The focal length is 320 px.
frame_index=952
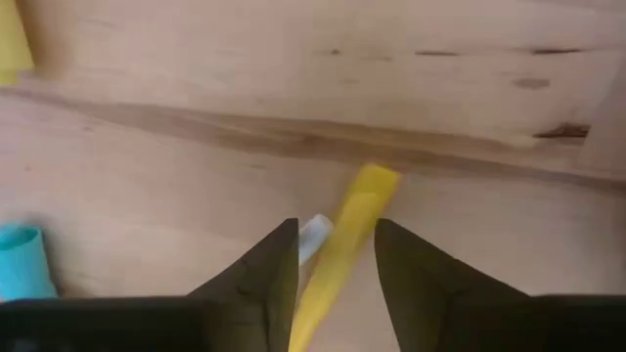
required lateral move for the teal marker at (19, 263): left
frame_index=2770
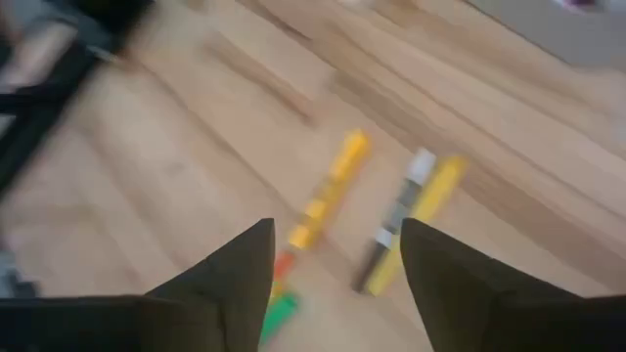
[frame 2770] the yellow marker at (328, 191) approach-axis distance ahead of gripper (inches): 6.8
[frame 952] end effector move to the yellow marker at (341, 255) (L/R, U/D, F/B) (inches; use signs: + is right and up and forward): 0.0, -0.4, 0.1
